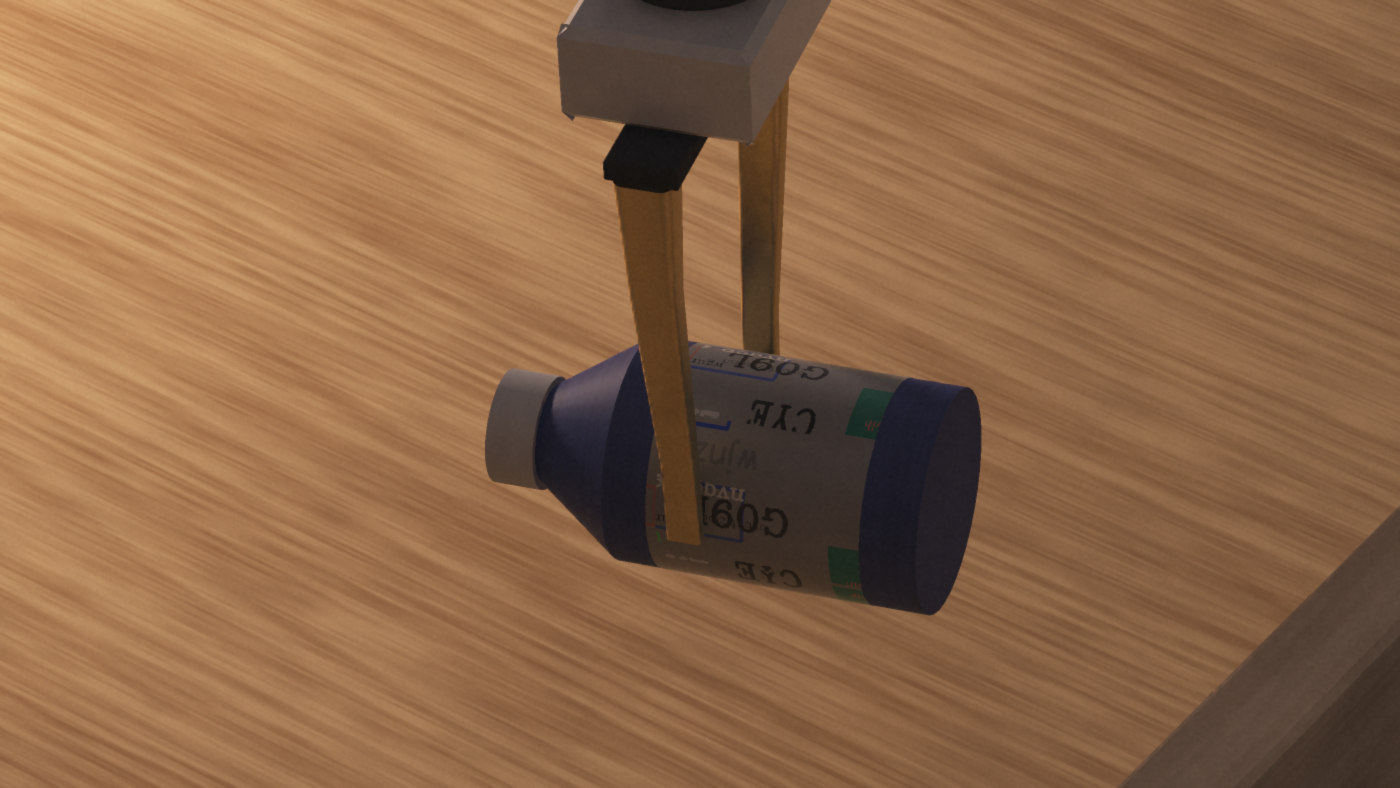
- the bottle at (770, 471) range from camera: 5.0 ft
- depth excess of the surface at (795, 77) over the surface at (556, 471): 2.4 ft
- more remote of the surface at (41, 670) and the surface at (815, 437): the surface at (41, 670)
- the surface at (133, 46) z-depth: 7.5 ft
- the surface at (556, 471) to the bottle at (770, 471) straight line: 0.2 ft
- the surface at (827, 205) observed depth: 7.3 ft
- line length the surface at (1161, 561) to the surface at (815, 437): 1.8 ft
